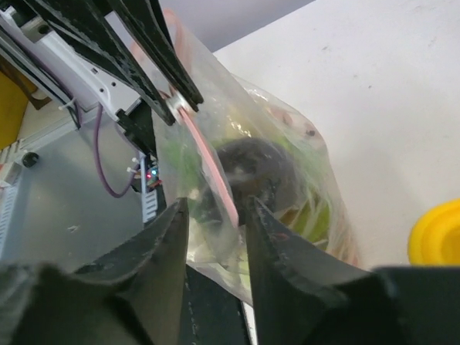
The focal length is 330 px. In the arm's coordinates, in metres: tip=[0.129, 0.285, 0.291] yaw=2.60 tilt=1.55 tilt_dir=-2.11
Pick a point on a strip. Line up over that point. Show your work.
Strip: at (204, 150)
Where the gripper would land: (329, 330)
Offset right in the picture ~ 0.003 m
Offset up in the picture ~ 0.019 m
Picture right, in the arm's axes = (cos(yaw), sin(yaw)) = (cos(2.60), sin(2.60)) = (-0.857, 0.516)
Picture up, in the arm's axes = (-sin(yaw), cos(yaw)) = (-0.516, -0.857)
Move = offset right * picture right + offset up * picture up = 0.003 * (-0.857, 0.516) + 0.019 * (-0.516, -0.857) = (-0.012, -0.015) m
Goal = tip + move = (0.129, 0.285) + (-0.012, -0.015) = (0.117, 0.270) m
Distance to move = sqrt((-0.012)**2 + (-0.015)**2) = 0.019 m
Already lined up (within 0.02 m)? 0.019 < 0.02, so yes
